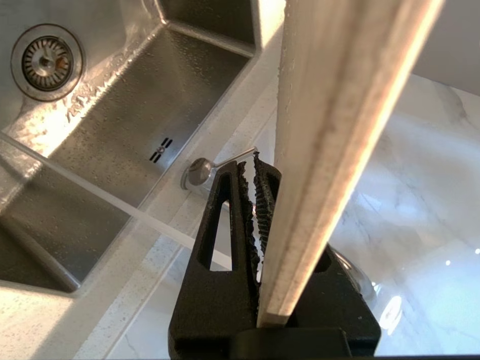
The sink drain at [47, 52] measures 11.0cm across.
